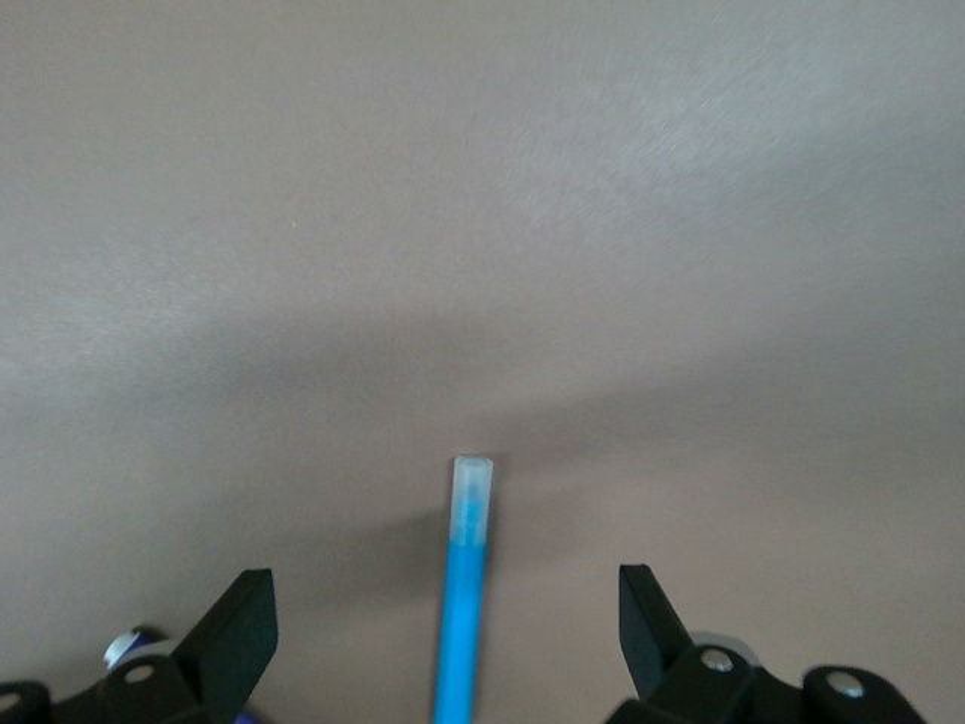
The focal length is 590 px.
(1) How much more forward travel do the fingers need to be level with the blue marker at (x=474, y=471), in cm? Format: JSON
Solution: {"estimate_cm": 7.8}
